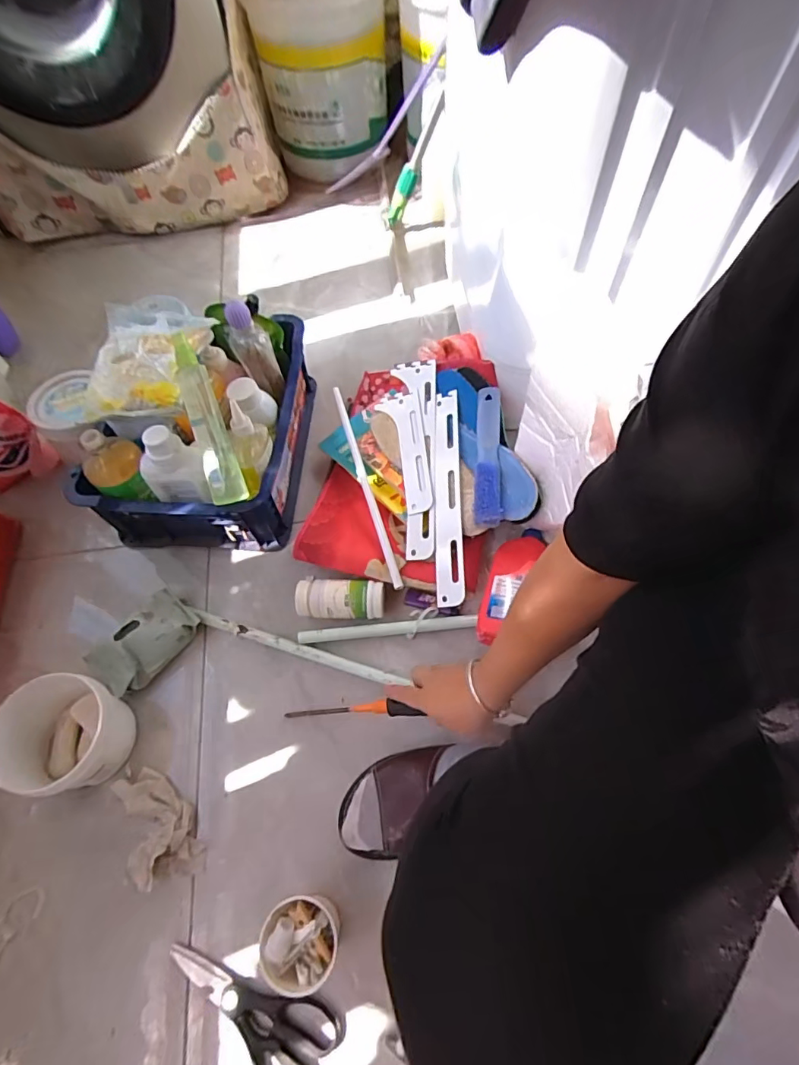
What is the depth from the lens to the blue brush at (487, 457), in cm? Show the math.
Edges: (488, 387), (487, 527)
True span parallel to the image plane ~ 19.7 cm
Apparent span = sqrt((488 - 487)**2 + (527 - 387)**2) = 140 px
Focal length ~ 500 px
Distance = focal length * true span / apparent span = 500 * 19.7 / 140 = 70.4 cm
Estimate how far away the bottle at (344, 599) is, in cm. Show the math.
Edges: (294, 599), (384, 600)
True span parallel to the image plane ~ 12.5 cm
Apparent span = sqrt((384 - 294)**2 + (600 - 599)**2) = 90 px
Distance = focal length * true span / apparent span = 500 * 12.5 / 90 = 69.4 cm
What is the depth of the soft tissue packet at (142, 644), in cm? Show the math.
Edges: (103, 683), (190, 605)
True span parallel to the image plane ~ 15.8 cm
Apparent span = sqrt((190 - 103)**2 + (683 - 605)**2) = 117 px
Distance = focal length * true span / apparent span = 500 * 15.8 / 117 = 67.5 cm
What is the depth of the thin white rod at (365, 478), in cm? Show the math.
Edges: (334, 388), (399, 588)
True span parallel to the image plane ~ 31.5 cm
Apparent span = sqrt((399 - 334)**2 + (588 - 388)**2) = 210 px
Distance = focal length * true span / apparent span = 500 * 31.5 / 210 = 75.0 cm
